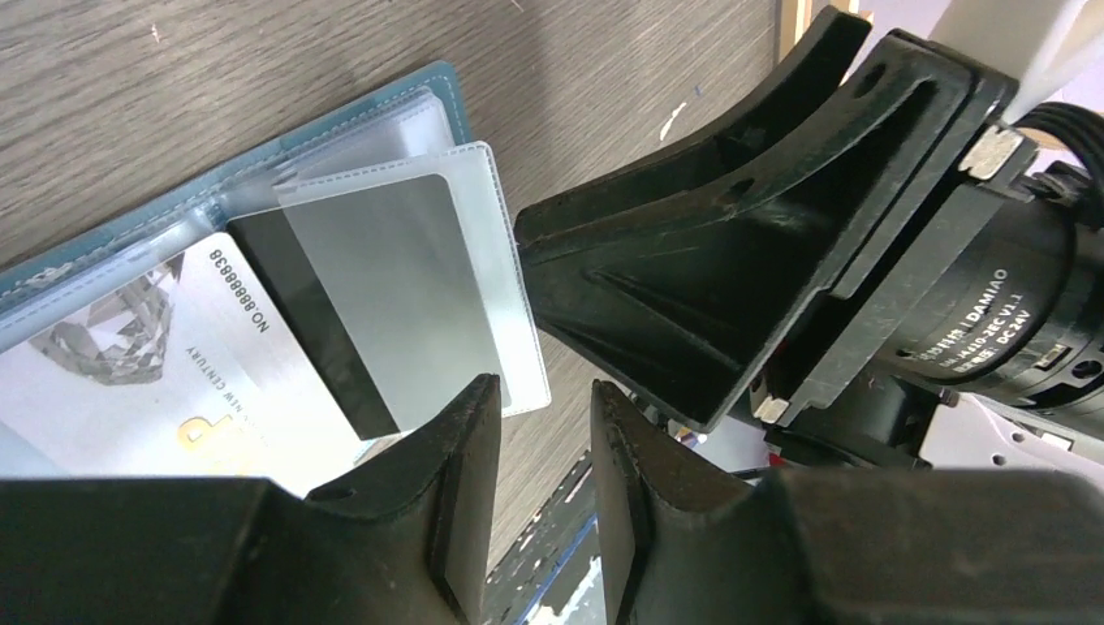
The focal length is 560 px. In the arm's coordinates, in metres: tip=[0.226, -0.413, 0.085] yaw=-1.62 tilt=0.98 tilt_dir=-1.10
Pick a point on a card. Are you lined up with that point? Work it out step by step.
Card: pixel (167, 384)
Where the gripper would land if lowered straight down: (406, 326)
Gap right in the picture ≈ -0.067 m
Gap up in the picture ≈ 0.011 m, after correcting for the viewing angle (in raw pixels, the point is below the landing spot)
Picture right, in the arm's axes = (cos(yaw), sin(yaw)) = (cos(-1.62), sin(-1.62)) = (-0.049, -0.999)
Picture up, in the arm's axes = (-sin(yaw), cos(yaw)) = (0.999, -0.049)
Move = gap right × picture right + gap up × picture up = -0.067 × (-0.049, -0.999) + 0.011 × (0.999, -0.049) = (0.014, 0.066) m
Target = tip + move = (0.226, -0.413) + (0.014, 0.066) = (0.240, -0.347) m
Distance to move = √(0.014² + 0.066²) = 0.067 m
Lined up (within 0.02 m)? 0.067 ≥ 0.02, so no
